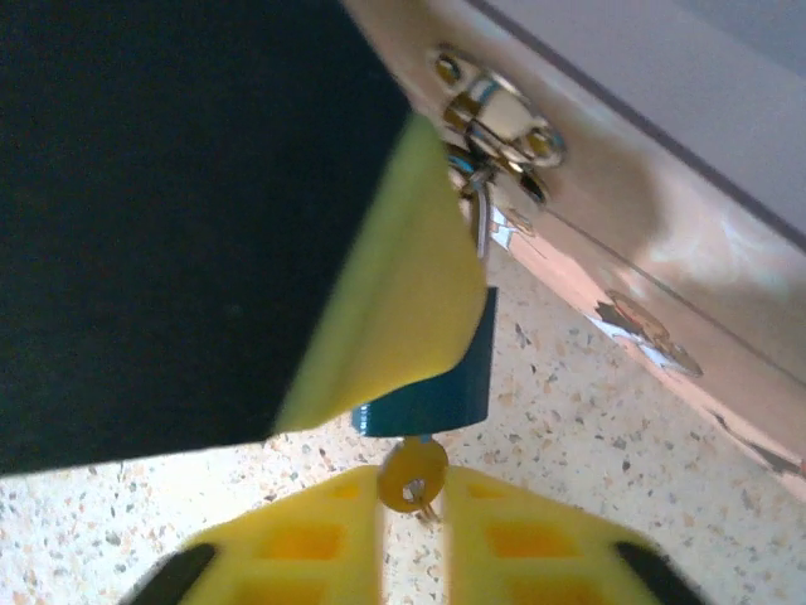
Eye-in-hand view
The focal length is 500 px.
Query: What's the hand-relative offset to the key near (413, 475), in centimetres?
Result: right 0.0; up 0.2; forward 0.2
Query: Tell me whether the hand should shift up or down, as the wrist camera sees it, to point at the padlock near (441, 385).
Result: up
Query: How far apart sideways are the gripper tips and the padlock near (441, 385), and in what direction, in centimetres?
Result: right 0.5
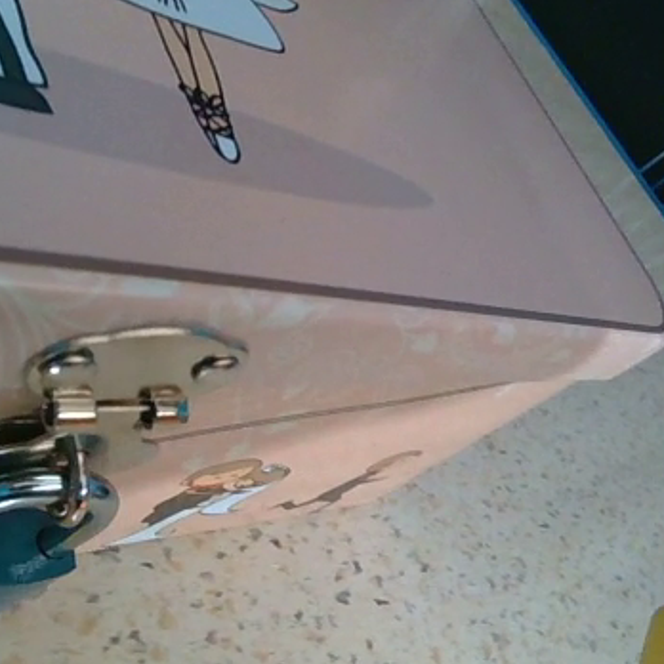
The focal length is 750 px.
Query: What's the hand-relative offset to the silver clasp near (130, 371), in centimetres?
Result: left 1.7; up 4.0; back 0.3
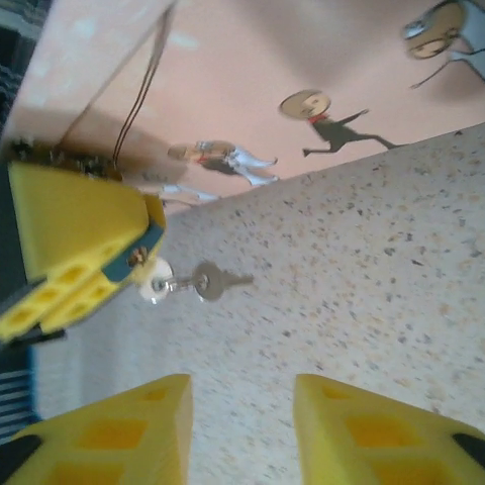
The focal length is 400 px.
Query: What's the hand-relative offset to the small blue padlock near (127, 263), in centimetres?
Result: left 3.8; up 0.8; forward 4.9
